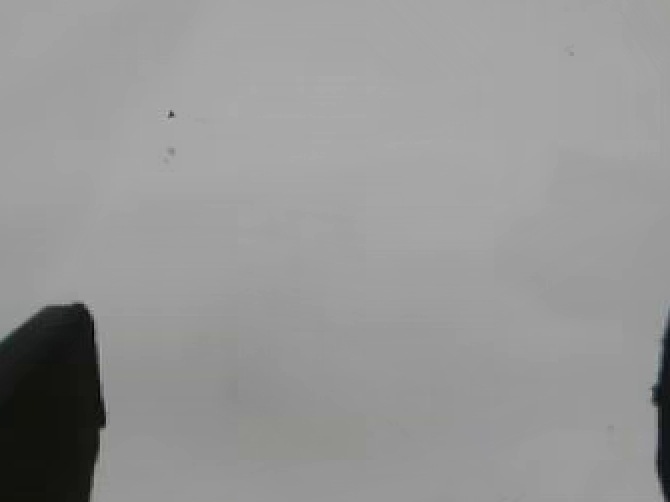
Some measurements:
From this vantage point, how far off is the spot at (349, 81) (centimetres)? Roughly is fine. 43
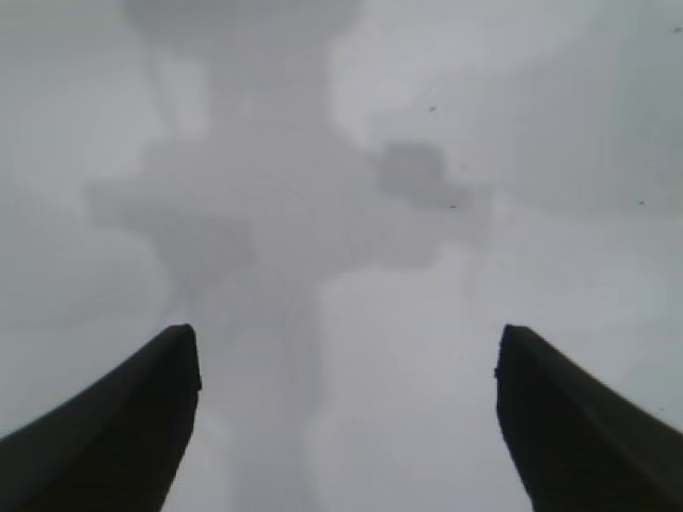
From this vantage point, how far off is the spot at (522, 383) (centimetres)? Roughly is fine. 11
